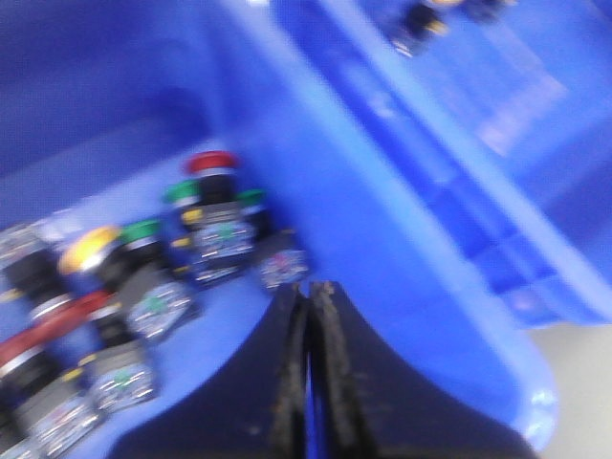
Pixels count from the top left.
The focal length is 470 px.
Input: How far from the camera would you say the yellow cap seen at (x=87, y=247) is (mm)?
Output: 294
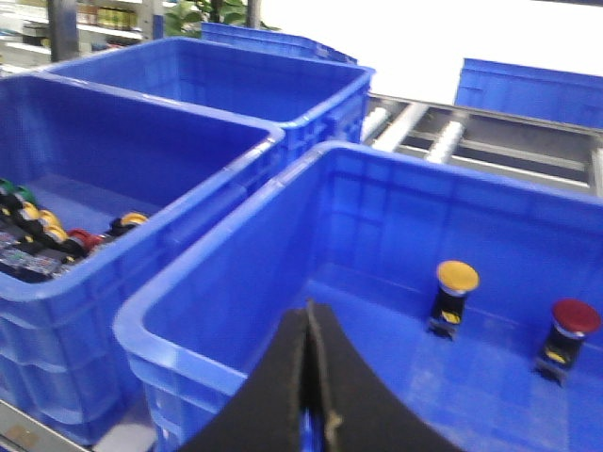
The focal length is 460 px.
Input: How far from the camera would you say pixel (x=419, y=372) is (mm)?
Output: 445
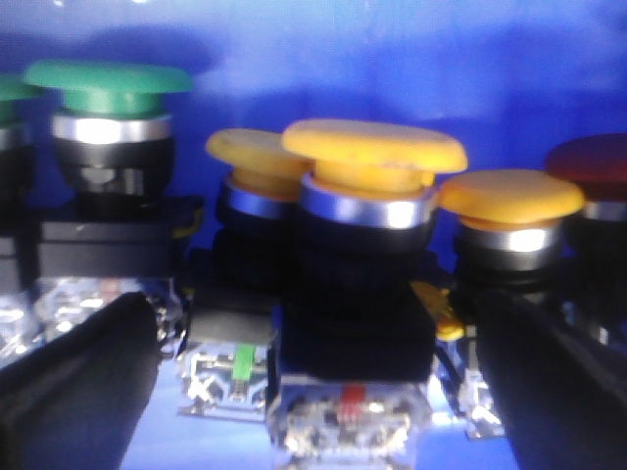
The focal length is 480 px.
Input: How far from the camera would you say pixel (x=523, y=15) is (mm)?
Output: 142
